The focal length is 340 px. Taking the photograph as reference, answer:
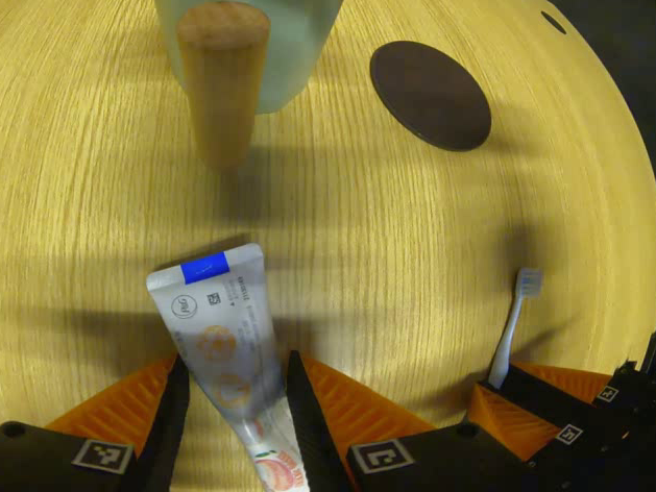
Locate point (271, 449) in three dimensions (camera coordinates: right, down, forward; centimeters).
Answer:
(-1.9, 11.4, 13.4)

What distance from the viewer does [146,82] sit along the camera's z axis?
0.483ft

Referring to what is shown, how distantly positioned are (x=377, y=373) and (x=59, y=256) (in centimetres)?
18.0

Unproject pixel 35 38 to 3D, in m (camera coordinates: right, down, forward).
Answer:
(-0.196, -0.174, 0.122)

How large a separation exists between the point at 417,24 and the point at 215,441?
1.203 ft

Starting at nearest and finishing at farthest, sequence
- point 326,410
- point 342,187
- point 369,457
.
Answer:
point 369,457, point 326,410, point 342,187

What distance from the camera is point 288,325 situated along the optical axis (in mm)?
157

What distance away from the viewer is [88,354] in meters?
0.125

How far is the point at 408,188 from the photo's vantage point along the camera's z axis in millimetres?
185

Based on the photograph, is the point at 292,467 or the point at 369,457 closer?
the point at 369,457

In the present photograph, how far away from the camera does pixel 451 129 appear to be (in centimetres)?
20.1

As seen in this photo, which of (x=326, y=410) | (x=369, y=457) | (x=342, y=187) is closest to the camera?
(x=369, y=457)

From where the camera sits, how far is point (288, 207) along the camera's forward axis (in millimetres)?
163

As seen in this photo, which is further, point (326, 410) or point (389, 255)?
point (389, 255)

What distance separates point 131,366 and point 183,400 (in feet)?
0.120

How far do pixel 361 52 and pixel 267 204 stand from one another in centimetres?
14.1

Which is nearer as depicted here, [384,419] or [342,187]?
[384,419]

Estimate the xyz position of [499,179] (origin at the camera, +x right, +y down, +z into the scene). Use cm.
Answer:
(12.5, -4.8, 21.1)

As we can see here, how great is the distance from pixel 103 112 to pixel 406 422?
218 millimetres

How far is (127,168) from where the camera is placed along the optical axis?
14.0cm

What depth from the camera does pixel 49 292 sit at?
121 millimetres

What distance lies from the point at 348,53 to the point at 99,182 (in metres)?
0.181

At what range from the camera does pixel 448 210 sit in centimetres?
19.3
